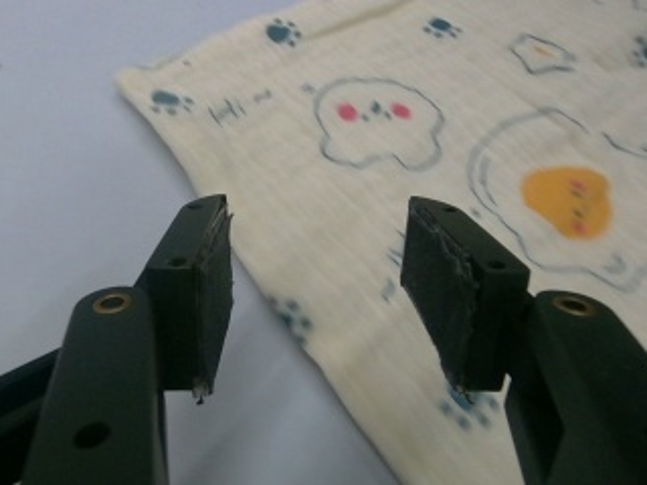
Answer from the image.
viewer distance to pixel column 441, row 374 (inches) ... 5.6
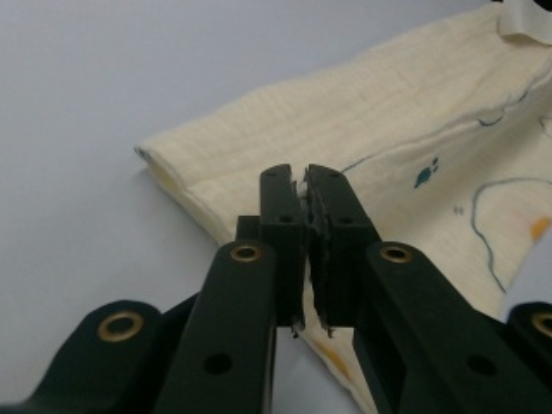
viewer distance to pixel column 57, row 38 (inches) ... 8.7
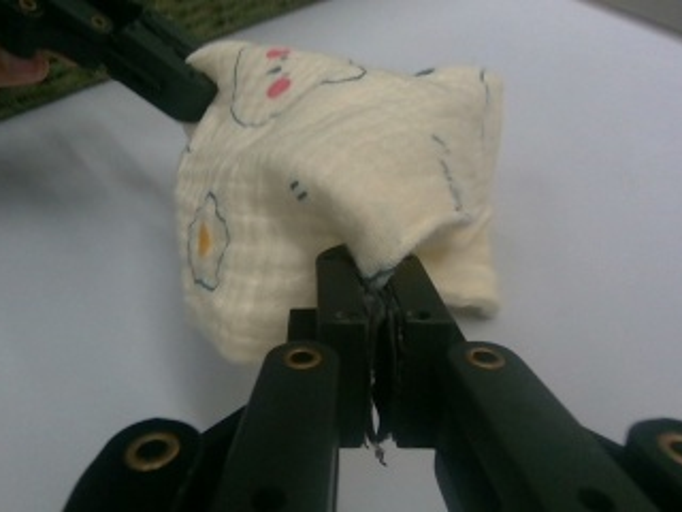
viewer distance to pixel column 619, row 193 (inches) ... 10.0
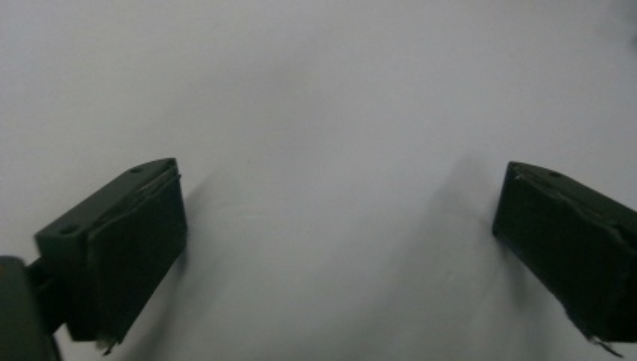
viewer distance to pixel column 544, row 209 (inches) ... 2.9
